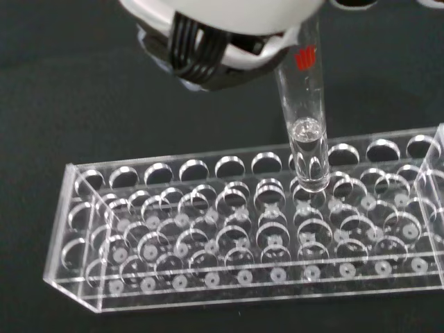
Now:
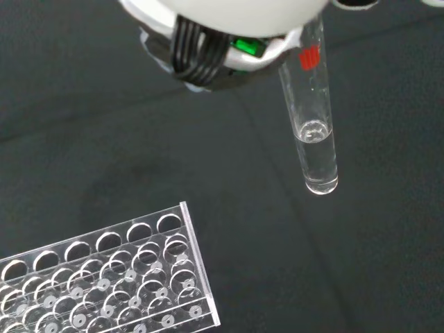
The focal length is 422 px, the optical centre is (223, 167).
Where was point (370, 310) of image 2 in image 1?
out of view
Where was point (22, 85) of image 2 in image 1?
out of view
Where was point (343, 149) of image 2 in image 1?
out of view
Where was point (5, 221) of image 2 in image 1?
[193, 121]
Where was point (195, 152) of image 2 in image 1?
[418, 78]
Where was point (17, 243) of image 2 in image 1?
[205, 146]
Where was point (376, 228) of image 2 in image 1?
out of view
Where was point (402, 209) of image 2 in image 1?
out of view
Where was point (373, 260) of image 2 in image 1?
out of view
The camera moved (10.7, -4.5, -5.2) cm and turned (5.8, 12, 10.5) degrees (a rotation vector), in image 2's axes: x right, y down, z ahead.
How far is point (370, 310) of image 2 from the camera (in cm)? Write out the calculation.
In image 1: out of view, so can't triangulate
Depth ~ 35.2 cm
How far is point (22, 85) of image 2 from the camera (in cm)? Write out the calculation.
In image 1: out of view, so can't triangulate
Depth ~ 54.8 cm
